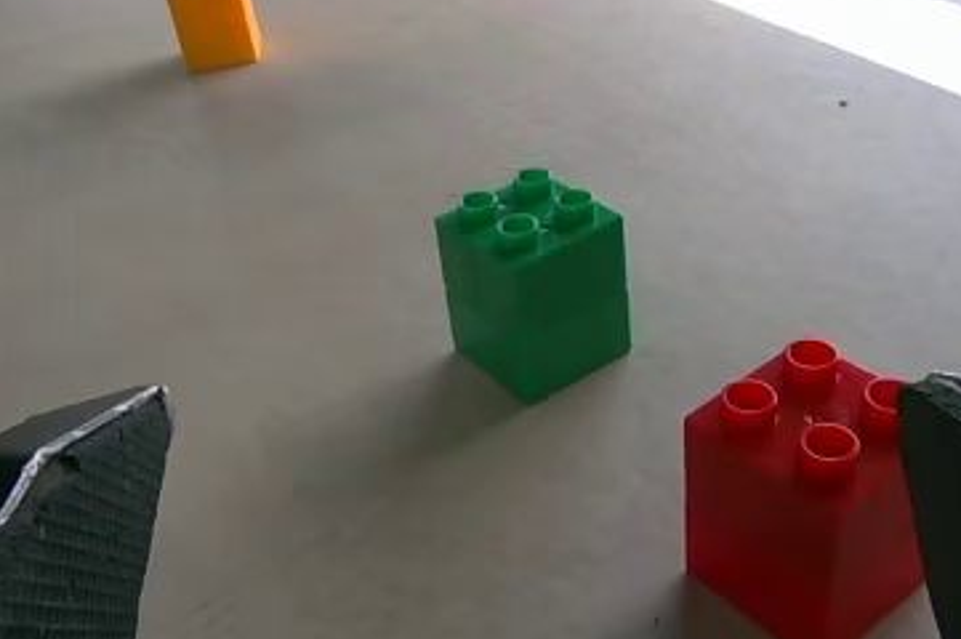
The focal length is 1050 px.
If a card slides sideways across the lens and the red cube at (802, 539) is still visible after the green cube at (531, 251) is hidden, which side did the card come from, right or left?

Left.

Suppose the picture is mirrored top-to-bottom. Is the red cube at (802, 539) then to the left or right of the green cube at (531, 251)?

Right.

